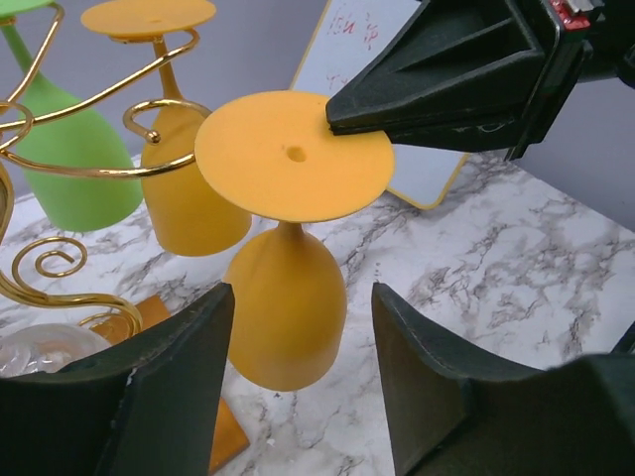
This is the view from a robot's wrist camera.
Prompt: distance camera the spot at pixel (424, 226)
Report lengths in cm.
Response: 60.1cm

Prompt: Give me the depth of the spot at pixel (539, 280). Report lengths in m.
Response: 0.539m

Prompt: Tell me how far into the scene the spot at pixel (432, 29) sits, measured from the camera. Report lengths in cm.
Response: 16.9cm

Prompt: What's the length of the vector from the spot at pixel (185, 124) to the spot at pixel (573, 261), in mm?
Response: 562mm

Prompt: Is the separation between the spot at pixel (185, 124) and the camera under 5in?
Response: no

